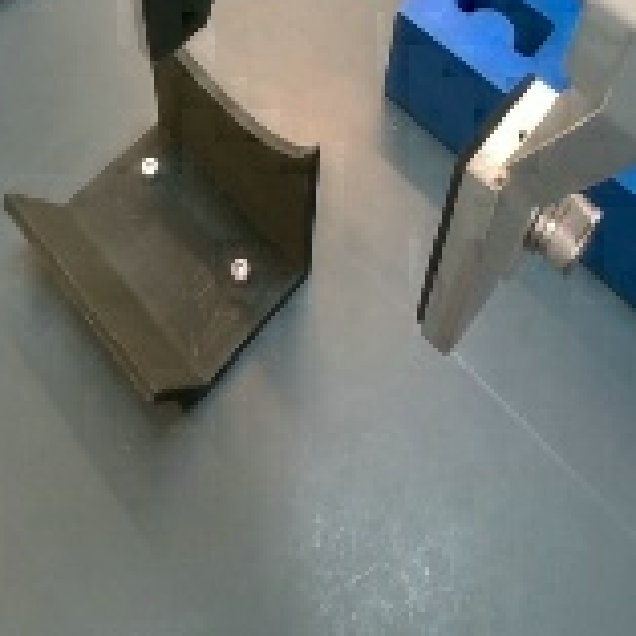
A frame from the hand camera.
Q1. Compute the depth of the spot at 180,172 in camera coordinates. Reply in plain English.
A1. The spot at 180,172 lies at roughly 356mm from the camera.

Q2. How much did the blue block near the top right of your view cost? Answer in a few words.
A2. Can't tell from the photo.

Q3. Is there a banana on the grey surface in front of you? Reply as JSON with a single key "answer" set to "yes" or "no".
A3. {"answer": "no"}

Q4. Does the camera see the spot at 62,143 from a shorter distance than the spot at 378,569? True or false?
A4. False.

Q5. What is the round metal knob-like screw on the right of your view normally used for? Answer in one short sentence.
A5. It is normally turned to tighten or loosen a part.

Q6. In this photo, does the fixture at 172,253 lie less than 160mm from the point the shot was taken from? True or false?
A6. False.

